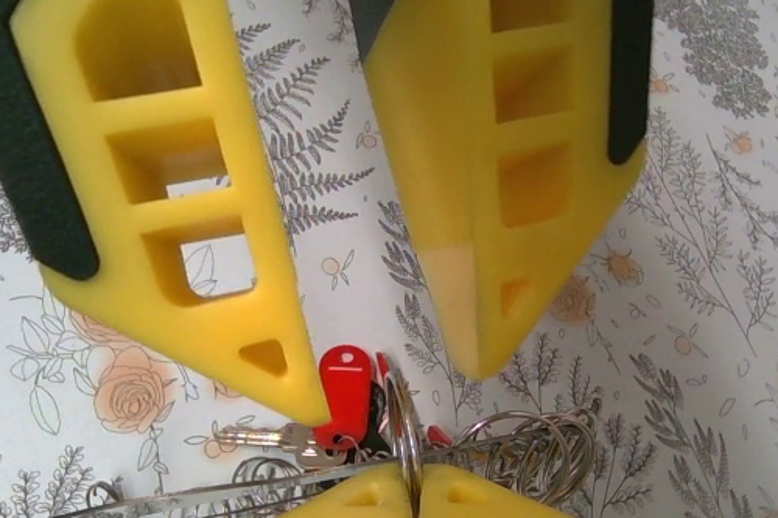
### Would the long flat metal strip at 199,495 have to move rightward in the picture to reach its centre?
yes

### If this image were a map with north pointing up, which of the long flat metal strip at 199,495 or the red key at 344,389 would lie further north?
the red key

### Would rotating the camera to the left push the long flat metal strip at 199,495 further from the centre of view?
no

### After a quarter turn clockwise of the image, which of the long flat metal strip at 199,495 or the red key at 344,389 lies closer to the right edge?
the red key

